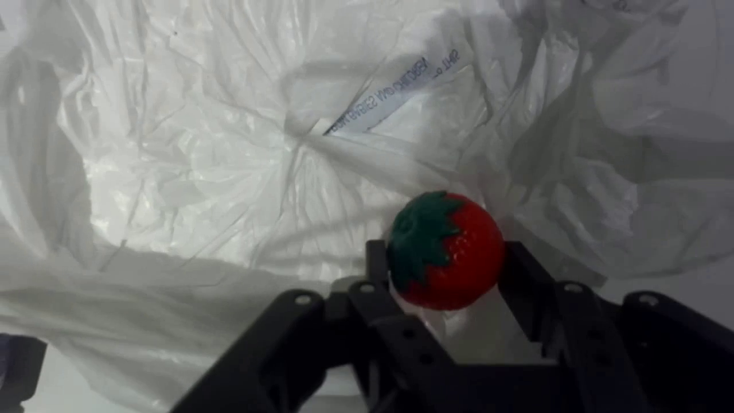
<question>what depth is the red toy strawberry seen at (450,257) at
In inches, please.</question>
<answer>Roughly 5.8 inches from the viewpoint.</answer>
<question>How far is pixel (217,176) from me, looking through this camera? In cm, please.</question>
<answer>It's about 20.4 centimeters away.</answer>
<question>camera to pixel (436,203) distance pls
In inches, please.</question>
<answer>Estimated at 6.2 inches.</answer>
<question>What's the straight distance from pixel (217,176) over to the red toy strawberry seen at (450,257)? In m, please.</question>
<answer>Approximately 0.121 meters.</answer>
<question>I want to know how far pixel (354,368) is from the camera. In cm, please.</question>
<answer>Somewhere near 12.3 centimeters.</answer>
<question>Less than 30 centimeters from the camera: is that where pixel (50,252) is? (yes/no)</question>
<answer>Yes</answer>
